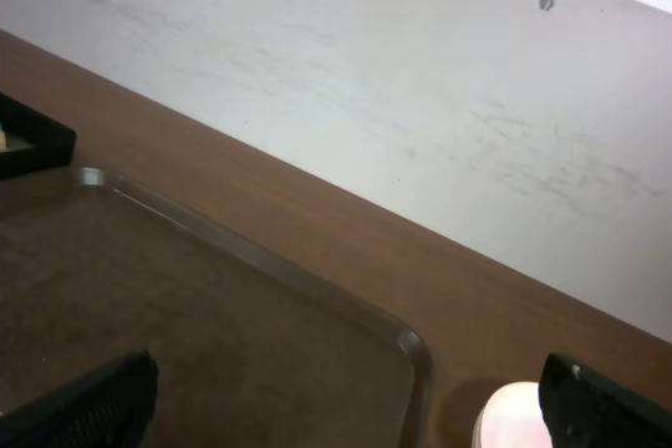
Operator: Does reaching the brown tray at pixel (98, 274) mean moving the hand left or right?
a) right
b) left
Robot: b
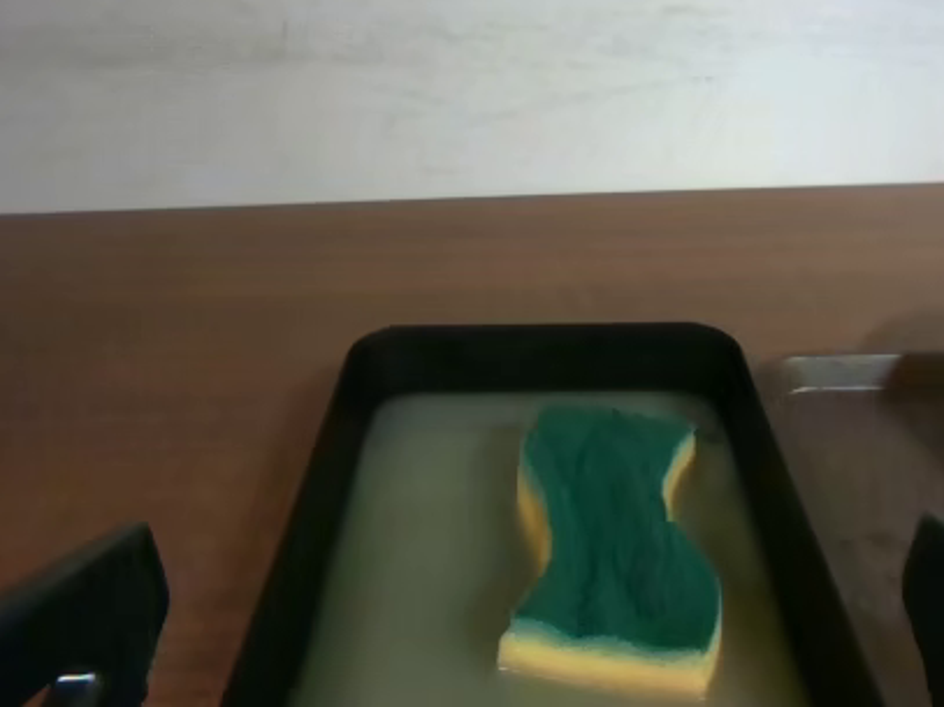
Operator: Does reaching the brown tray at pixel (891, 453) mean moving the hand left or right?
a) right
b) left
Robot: a
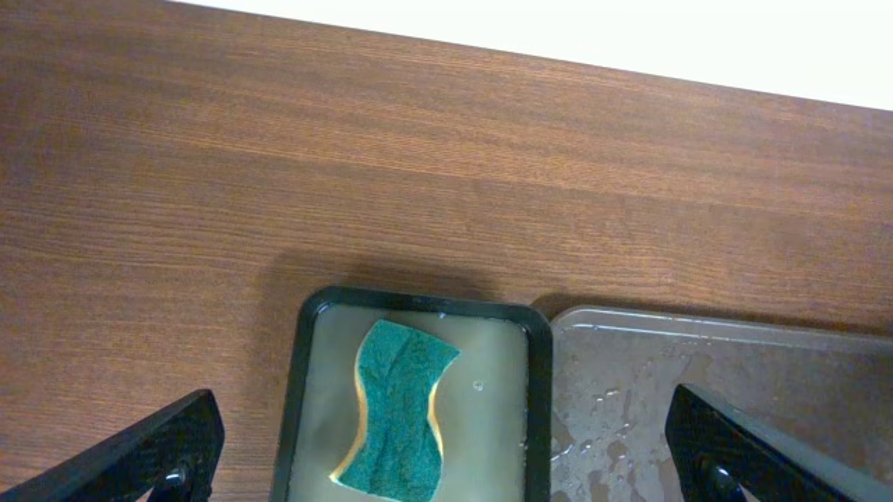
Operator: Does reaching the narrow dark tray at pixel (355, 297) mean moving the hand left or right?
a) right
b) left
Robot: b
